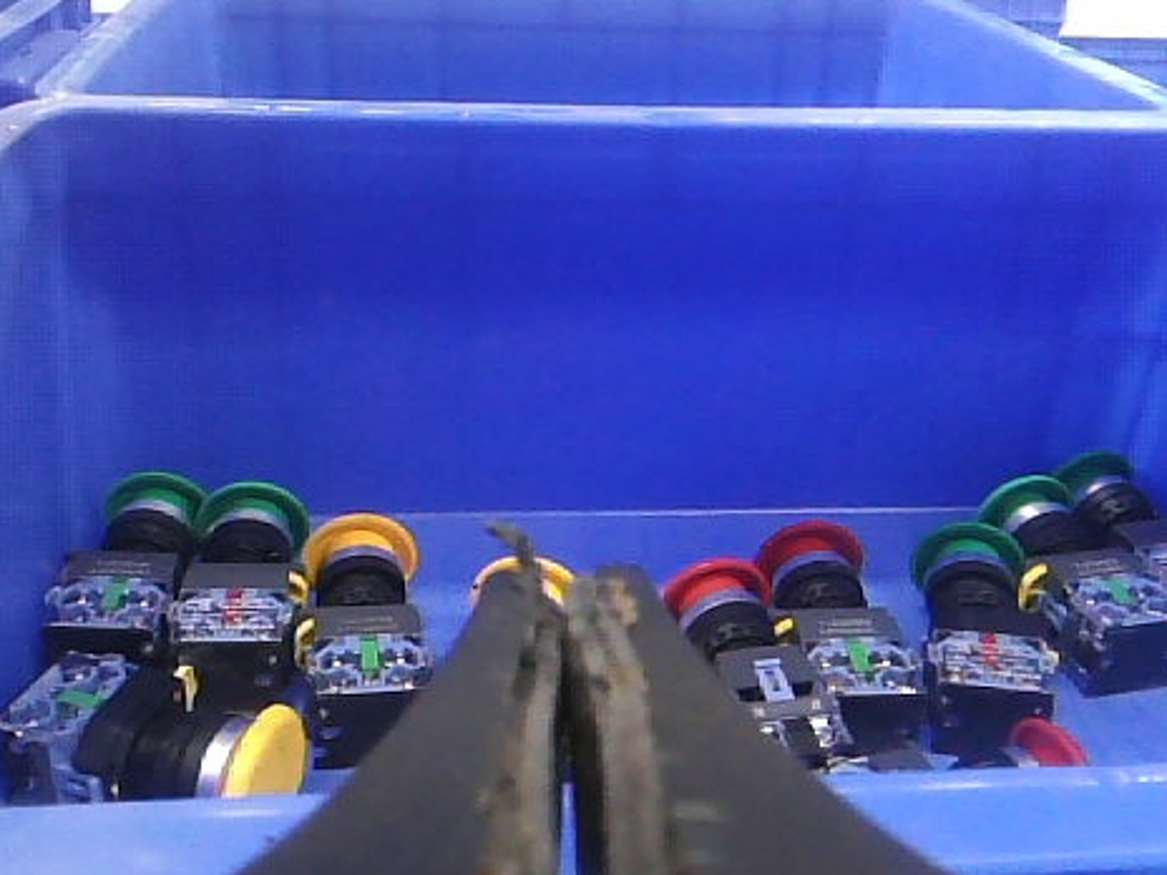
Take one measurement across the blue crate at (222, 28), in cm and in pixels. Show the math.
Actual size ≈ 42.7 cm
Edge pixels: (100, 29), (1053, 45)
Size in pixels = √((1053 − 100)² + (45 − 29)²) = 953 px
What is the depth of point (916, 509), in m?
0.493
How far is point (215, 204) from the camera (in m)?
0.412
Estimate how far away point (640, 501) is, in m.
0.479
